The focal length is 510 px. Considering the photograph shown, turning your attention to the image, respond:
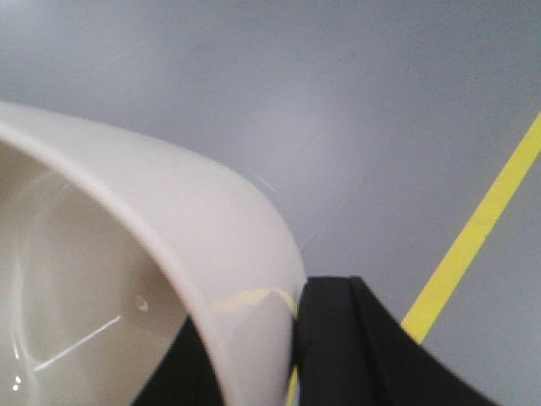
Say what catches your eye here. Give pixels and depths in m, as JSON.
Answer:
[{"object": "bin", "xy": [156, 213], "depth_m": 0.092}]

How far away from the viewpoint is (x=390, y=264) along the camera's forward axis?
1.250 metres

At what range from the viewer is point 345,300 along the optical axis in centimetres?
10.7

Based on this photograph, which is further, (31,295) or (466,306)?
(466,306)

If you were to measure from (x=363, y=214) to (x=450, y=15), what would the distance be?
0.808 meters

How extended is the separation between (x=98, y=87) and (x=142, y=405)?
163.6 centimetres

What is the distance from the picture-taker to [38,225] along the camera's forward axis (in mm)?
166

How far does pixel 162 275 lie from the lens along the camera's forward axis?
6.52 inches

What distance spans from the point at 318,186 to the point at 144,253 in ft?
4.027

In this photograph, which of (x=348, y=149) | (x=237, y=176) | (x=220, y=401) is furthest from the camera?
(x=348, y=149)

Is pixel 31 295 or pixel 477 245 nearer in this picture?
pixel 31 295

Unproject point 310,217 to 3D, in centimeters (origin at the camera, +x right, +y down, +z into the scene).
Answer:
(10.4, 3.7, 131.9)

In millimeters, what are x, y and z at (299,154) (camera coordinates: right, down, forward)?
(84, -140, 1470)

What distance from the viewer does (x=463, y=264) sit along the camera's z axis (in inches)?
48.22

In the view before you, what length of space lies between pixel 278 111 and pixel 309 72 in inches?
8.35

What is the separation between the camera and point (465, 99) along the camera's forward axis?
59.44 inches

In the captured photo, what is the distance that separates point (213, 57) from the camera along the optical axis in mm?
1603

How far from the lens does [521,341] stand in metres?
1.155
